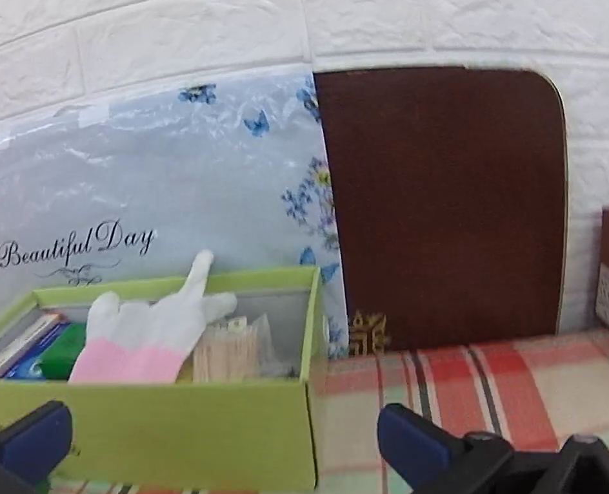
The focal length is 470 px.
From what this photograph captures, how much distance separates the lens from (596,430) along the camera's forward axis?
0.273 meters

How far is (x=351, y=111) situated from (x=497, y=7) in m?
0.170

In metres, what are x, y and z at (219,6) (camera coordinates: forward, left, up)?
(0.363, 0.063, 0.204)

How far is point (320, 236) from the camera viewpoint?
392mm

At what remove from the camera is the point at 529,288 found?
1.309 ft

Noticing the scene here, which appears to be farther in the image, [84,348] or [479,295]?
[479,295]

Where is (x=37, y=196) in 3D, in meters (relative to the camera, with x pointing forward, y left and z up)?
(0.386, 0.240, 0.051)

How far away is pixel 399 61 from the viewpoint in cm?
37.5

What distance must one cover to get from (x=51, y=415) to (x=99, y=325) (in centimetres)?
23.1

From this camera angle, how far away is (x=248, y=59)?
37.7cm

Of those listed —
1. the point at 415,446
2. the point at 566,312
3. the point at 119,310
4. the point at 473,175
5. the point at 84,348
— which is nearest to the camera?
the point at 415,446

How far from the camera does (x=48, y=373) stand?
30.2 centimetres

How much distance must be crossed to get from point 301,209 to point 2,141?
283mm

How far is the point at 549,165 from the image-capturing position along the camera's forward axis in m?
0.370

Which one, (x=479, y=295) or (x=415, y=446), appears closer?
(x=415, y=446)

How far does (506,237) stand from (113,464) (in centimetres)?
35.2

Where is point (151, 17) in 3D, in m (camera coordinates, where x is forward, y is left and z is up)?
(0.365, 0.122, 0.202)

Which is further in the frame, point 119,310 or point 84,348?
point 119,310

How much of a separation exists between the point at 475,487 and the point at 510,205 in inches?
13.78

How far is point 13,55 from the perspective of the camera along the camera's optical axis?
1.219ft

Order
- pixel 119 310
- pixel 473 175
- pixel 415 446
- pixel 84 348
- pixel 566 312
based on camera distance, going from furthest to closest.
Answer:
pixel 566 312 → pixel 473 175 → pixel 119 310 → pixel 84 348 → pixel 415 446

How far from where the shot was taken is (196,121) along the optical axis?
0.369 m

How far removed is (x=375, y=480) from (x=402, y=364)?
12.9cm
